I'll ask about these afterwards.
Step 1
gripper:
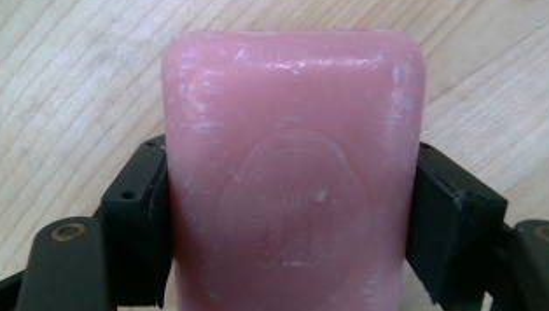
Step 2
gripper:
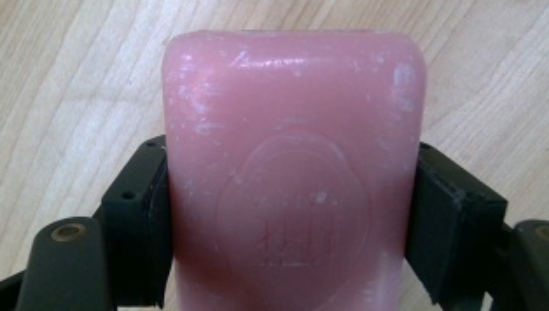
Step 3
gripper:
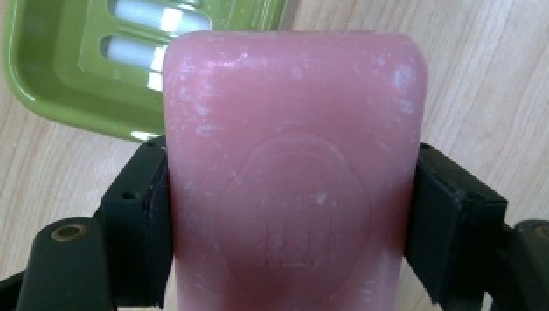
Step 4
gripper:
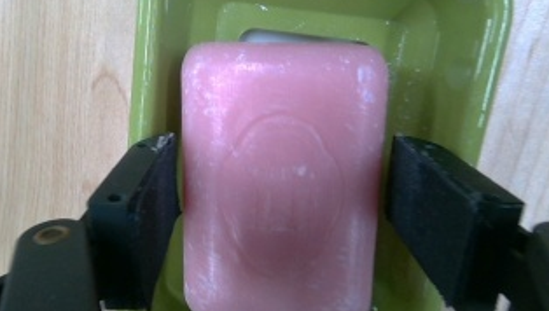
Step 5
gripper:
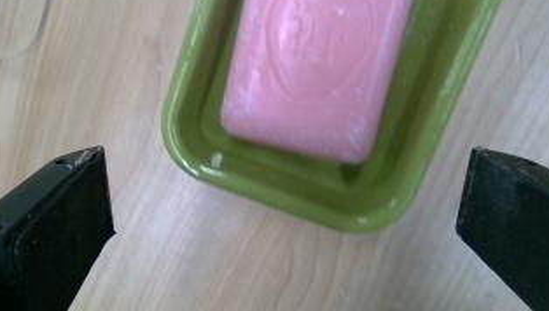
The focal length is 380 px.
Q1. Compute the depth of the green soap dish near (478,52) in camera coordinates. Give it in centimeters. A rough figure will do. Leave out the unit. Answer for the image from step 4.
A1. 10

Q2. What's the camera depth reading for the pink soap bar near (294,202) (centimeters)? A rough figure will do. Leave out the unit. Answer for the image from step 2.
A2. 7

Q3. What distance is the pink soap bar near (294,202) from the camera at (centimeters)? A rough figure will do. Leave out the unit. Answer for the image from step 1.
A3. 7

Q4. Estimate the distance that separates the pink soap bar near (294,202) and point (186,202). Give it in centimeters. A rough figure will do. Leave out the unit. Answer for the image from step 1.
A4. 2

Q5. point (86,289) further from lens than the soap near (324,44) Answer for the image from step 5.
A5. Yes

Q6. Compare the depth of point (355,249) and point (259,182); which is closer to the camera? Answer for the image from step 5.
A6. point (259,182)

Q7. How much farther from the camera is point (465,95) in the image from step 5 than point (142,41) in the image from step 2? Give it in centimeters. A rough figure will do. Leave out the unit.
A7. 3

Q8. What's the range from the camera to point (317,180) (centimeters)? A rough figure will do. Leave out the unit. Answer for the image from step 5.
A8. 15

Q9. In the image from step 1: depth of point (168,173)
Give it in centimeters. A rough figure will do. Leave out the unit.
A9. 8

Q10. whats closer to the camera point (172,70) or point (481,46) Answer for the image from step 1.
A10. point (172,70)

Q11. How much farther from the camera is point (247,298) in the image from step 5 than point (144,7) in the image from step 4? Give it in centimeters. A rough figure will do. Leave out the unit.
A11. 8

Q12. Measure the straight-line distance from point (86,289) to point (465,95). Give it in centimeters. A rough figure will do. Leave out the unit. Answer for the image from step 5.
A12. 20

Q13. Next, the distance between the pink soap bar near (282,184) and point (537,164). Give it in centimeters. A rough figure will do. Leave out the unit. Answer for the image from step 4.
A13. 10

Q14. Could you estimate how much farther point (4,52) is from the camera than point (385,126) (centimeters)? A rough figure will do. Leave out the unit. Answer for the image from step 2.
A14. 6

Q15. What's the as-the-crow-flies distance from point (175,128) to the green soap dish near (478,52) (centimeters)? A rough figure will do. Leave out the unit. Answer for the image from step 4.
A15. 8

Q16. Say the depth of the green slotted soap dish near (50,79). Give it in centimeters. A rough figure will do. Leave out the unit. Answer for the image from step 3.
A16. 14

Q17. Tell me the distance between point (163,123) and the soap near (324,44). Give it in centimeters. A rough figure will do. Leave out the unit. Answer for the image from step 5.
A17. 6

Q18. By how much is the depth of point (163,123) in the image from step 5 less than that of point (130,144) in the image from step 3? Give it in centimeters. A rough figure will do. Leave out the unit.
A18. 4

